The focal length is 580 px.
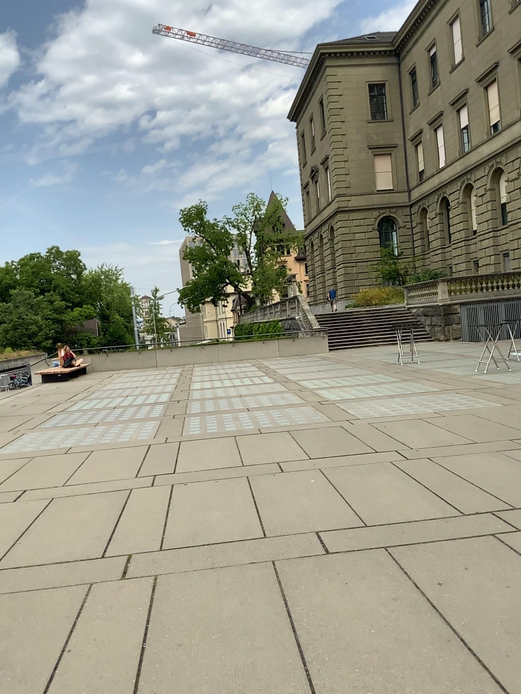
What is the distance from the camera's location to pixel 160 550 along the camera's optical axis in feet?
13.1

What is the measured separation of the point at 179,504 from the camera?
500cm

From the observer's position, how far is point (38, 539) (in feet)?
14.3

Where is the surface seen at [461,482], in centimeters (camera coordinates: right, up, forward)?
(167, -115, 483)

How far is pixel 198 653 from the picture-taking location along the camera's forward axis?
2.73 metres

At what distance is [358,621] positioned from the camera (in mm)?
2902

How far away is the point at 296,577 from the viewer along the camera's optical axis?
11.3 ft

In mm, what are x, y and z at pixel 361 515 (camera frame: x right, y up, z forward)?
(750, -1286, 4367)

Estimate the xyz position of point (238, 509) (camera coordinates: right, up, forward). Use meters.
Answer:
(-0.19, -1.36, 4.76)

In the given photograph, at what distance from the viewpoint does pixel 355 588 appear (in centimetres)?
324

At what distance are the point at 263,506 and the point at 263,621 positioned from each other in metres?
1.79

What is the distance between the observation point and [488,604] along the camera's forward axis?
2963mm

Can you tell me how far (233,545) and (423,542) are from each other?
1.28 m

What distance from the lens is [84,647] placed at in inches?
112
